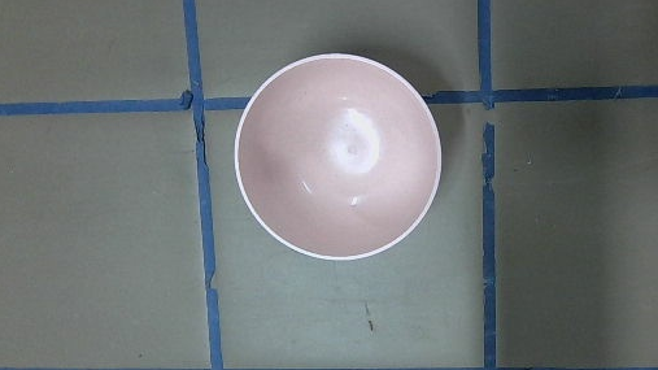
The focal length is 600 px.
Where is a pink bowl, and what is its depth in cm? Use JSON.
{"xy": [339, 149], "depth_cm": 48.8}
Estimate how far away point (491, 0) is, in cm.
47.5
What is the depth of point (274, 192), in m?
0.46
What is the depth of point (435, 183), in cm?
42.2
